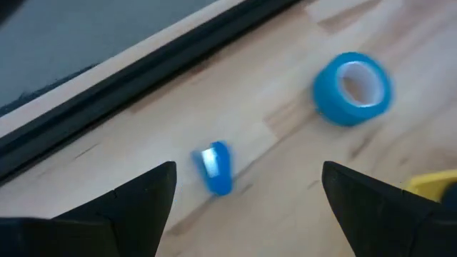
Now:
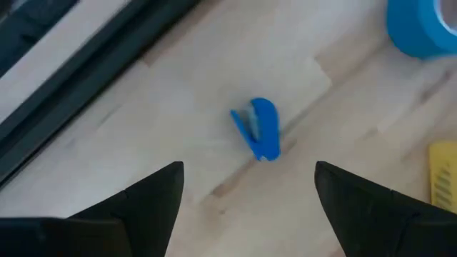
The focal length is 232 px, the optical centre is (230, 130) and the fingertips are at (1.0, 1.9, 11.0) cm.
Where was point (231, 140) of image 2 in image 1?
[191, 179]
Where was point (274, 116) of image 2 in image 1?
[227, 156]
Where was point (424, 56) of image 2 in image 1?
[345, 123]
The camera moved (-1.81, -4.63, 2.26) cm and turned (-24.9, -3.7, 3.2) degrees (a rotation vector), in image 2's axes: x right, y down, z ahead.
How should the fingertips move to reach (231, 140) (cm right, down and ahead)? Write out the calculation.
Match in image 1: (191, 179)
Lens distortion: small
Corrected for the turn = (191, 179) rotated by (24.9, 3.7, -3.2) degrees = (206, 78)
Parallax in y = 78 - 140 = -62 px
Pixels from centre = 78 - 130 = -52 px
Depth = (focal length * move down - pixels from centre * move ahead) / parallax = (232 * (-4.63) - (-52) * 2.26) / (-62) = (-1074.16 - (-117.52)) / (-62) = -956.64 / (-62) = 15.4 cm
Right of the camera = (x - centre x) * depth / focal length = (231 - 230) * 15.4 / 232 = 0.1 cm
Down from the camera = (y - centre y) * depth / focal length = (140 - 130) * 15.4 / 232 = 0.7 cm
From the fingertips = (right, down, depth) - fingertips = (0.1, 0.7, 15.4) - (1.0, 1.9, 11.0) = (-0.9, -1.2, 4.4) cm
Between the fingers? no
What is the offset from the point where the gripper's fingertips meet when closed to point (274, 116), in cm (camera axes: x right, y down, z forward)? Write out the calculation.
Match in image 1: (227, 156)
Lens distortion: small
Corrected for the turn = (227, 156) rotated by (24.9, 3.7, -3.2) degrees = (241, 52)
Parallax in y = 52 - 116 = -64 px
Pixels from centre = 52 - 130 = -78 px
Depth = (focal length * move down - pixels from centre * move ahead) / parallax = (232 * (-4.63) - (-78) * 2.26) / (-64) = (-1074.16 - (-176.28)) / (-64) = -897.88 / (-64) = 14.0 cm
Right of the camera = (x - centre x) * depth / focal length = (274 - 230) * 14.0 / 232 = 2.7 cm
Down from the camera = (y - centre y) * depth / focal length = (116 - 130) * 14.0 / 232 = -0.8 cm
From the fingertips = (right, down, depth) - fingertips = (2.7, -0.8, 14.0) - (1.0, 1.9, 11.0) = (1.7, -2.7, 3.0) cm
Between the fingers? no
